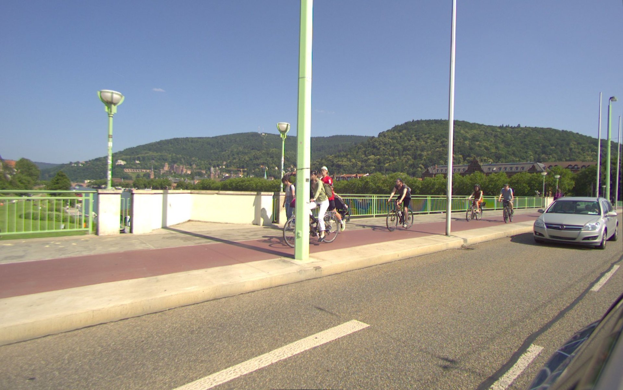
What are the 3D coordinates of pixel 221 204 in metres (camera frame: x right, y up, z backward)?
(-2.98, -0.44, -11.14)

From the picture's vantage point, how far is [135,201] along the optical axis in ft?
27.4

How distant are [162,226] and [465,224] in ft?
37.1

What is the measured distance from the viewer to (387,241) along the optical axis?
27.4 feet

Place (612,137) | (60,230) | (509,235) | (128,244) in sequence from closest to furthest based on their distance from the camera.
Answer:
(128,244)
(60,230)
(509,235)
(612,137)

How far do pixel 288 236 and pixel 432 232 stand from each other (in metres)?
5.57

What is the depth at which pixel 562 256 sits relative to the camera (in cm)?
791

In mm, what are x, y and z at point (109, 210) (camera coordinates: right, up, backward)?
(-4905, -465, -7979)

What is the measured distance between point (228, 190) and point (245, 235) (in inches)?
114

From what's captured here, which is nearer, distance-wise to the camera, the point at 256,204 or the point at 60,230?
the point at 60,230

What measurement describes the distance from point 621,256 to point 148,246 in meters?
11.2

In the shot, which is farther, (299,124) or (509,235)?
(509,235)

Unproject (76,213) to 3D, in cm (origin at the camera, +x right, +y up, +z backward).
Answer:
(-555, -50, -775)

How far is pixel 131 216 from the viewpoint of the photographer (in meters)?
8.46

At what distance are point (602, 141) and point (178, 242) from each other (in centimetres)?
3455

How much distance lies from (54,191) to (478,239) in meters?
11.6

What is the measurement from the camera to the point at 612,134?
31151mm

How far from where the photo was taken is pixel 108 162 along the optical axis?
26.6ft

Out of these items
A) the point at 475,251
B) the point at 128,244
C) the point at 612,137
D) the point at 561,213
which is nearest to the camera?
the point at 128,244

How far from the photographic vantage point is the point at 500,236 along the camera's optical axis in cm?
1118

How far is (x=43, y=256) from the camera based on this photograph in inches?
224

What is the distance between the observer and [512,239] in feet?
35.1

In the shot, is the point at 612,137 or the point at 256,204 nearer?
the point at 256,204
